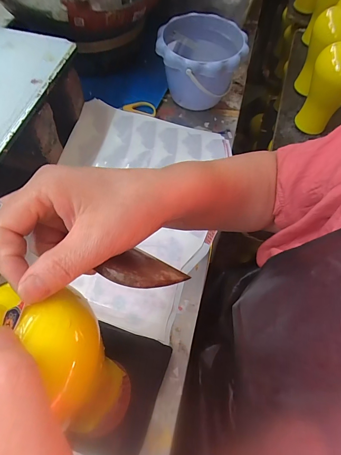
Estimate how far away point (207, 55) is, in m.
0.516
